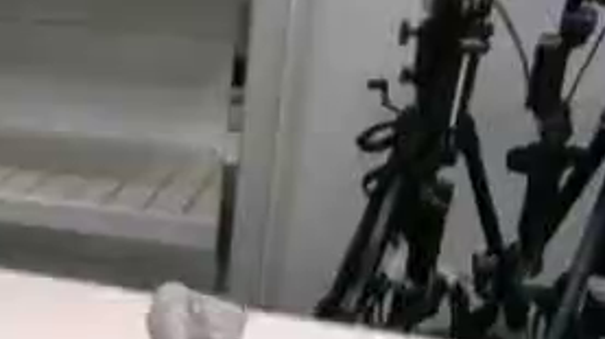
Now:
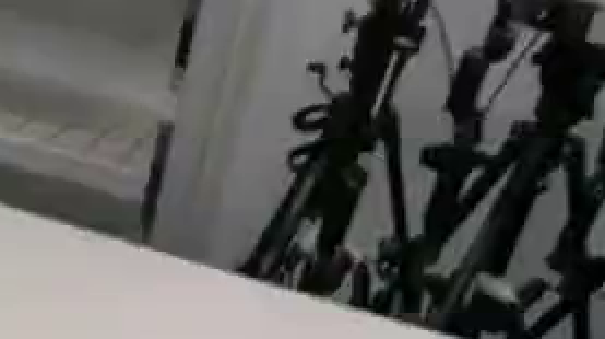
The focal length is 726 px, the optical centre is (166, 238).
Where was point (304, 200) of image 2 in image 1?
[384, 225]
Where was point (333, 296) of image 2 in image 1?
[422, 326]
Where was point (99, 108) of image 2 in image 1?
[154, 158]
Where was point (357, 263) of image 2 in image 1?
[452, 284]
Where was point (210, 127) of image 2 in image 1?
[271, 162]
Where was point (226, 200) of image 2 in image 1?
[296, 234]
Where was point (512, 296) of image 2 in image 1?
out of view
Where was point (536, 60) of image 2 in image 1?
out of view
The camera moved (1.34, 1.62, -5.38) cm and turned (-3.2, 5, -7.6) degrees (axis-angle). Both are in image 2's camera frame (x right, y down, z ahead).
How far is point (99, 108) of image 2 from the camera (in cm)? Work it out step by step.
In image 1: (154, 158)
Lens distortion: small
With the camera's turn undone = (154, 158) rotated by (3.2, -5, 7.6) degrees = (104, 111)
Disparity in x = 104 - 99 = 5 px, too small to triangulate
Estimated depth ≈ 129.2 cm
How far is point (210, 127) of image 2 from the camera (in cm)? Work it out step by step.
In image 1: (271, 162)
Lens distortion: small
With the camera's turn undone = (271, 162) rotated by (3.2, -5, 7.6) degrees = (219, 132)
Disparity in x = 219 - 210 = 9 px, too small to triangulate
Estimated depth ≈ 130.9 cm
